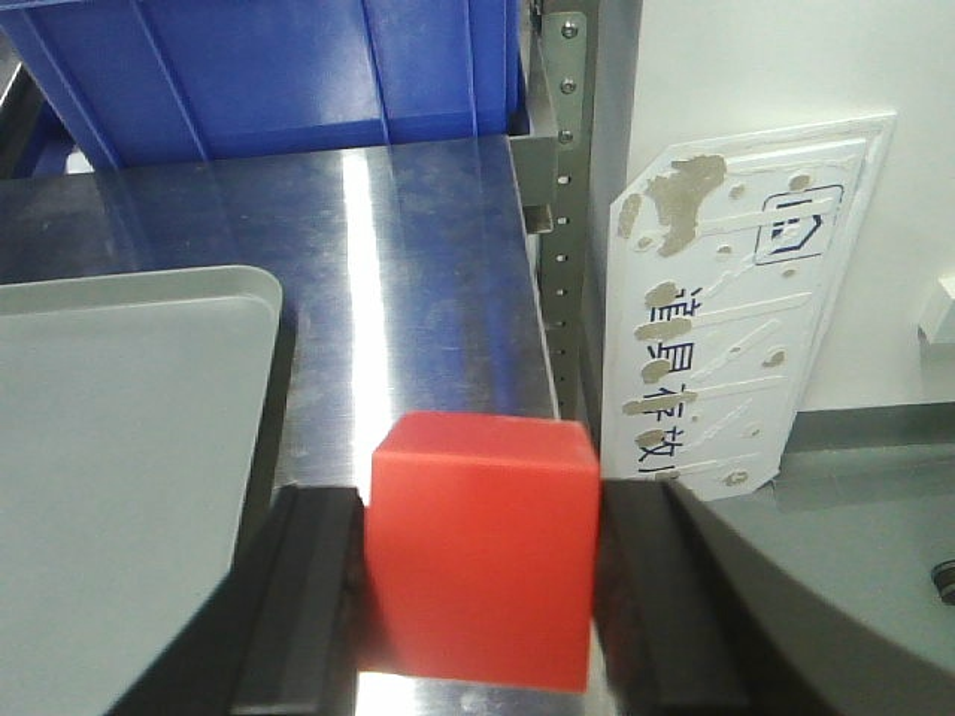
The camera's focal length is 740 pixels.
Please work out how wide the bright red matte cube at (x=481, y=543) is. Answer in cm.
approx. 3.1 centimeters
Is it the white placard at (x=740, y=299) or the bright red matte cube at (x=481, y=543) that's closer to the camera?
the bright red matte cube
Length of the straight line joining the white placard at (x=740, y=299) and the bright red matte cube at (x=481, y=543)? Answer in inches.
approx. 34.8 inches
